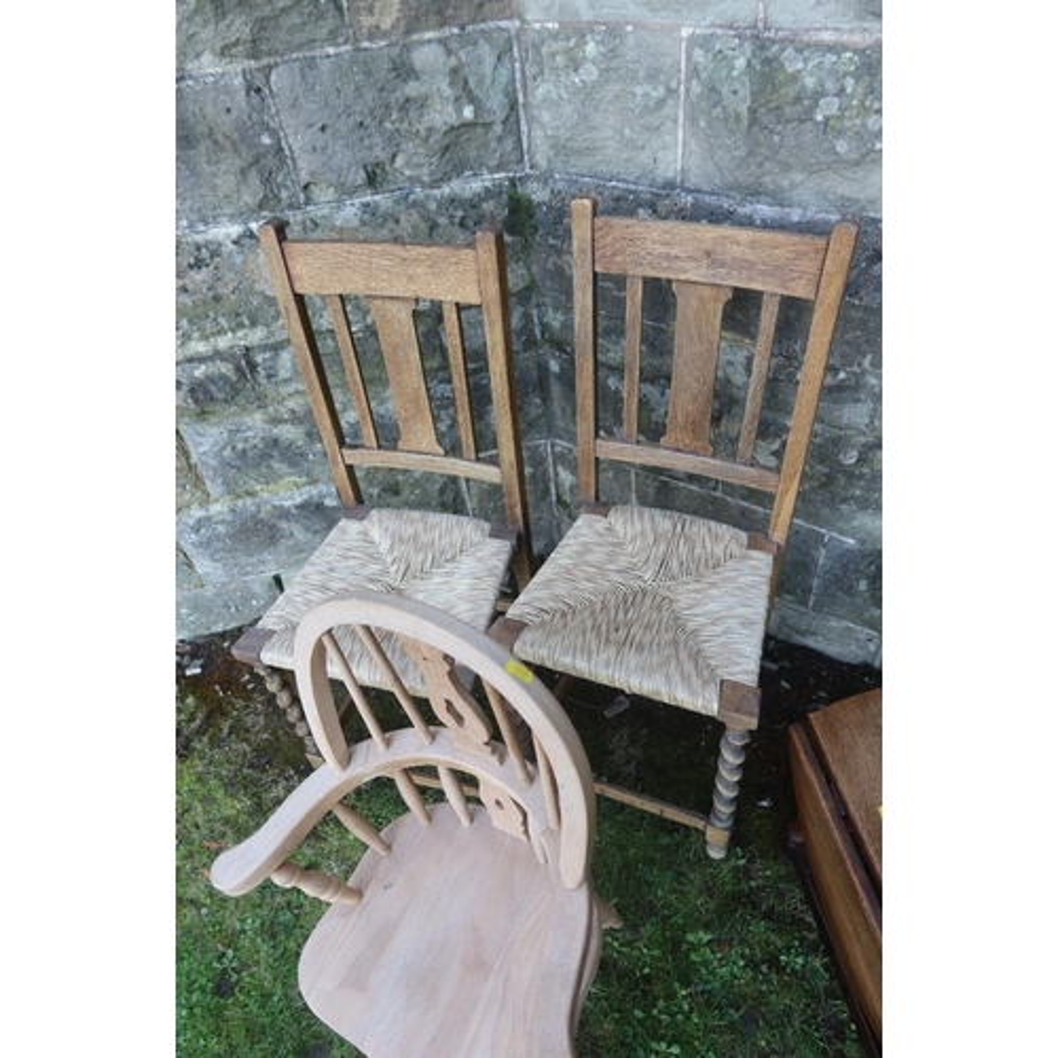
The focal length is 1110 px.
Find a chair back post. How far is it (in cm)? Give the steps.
Position in the image: (307, 360)
Edge pixels: (267, 221), (352, 504)
Apparent span = √((352 − 267)² + (504 − 221)²) = 295 px
Actual span ≈ 50.6 cm
Distance from the camera = focal length × actual span / apparent span = 1110 × 50.6 / 295 = 190.4 cm
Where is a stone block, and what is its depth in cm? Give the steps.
Position in the image: (400, 115)
Edge pixels: (286, 130), (515, 98)
Apparent span = √((515 − 286)² + (130 − 98)²) = 231 px
Actual span ≈ 39.1 cm
Distance from the camera = focal length × actual span / apparent span = 1110 × 39.1 / 231 = 187.9 cm
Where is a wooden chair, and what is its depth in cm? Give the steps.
Position in the image: (678, 561)
Edge pixels: (640, 803), (722, 231)
Apparent span = √((722 − 640)² + (803 − 231)²) = 578 px
Actual span ≈ 93.9 cm
Distance from the camera = focal length × actual span / apparent span = 1110 × 93.9 / 578 = 180.3 cm
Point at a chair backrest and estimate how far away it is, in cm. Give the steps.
Position in the image: (699, 343)
Edge pixels: (690, 225), (779, 546)
Apparent span = √((779 − 690)² + (546 − 225)²) = 333 px
Actual span ≈ 53.1 cm
Distance from the camera = focal length × actual span / apparent span = 1110 × 53.1 / 333 = 177.0 cm
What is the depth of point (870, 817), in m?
1.61
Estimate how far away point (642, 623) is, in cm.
179.4
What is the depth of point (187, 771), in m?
2.26
